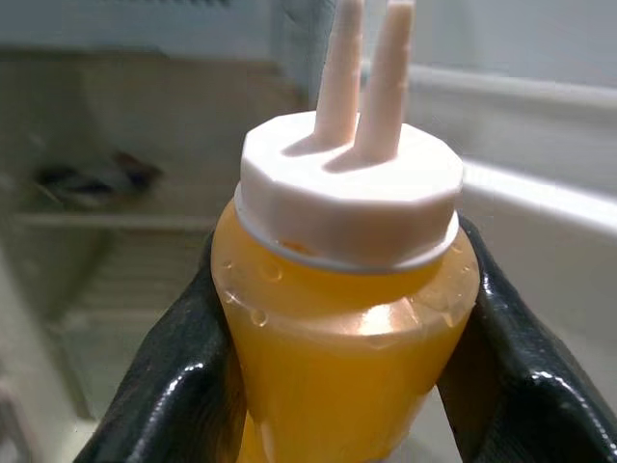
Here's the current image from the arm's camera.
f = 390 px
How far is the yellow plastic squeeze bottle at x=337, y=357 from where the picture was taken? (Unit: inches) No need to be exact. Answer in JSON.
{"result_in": 2}
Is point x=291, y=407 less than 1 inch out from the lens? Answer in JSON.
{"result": false}
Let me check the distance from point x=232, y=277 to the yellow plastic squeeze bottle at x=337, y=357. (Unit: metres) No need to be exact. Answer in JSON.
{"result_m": 0.02}
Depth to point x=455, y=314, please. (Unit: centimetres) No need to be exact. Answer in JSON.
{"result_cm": 6}
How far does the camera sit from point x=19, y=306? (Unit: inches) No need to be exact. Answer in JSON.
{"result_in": 21}
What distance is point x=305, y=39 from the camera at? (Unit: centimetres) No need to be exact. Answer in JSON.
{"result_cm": 37}
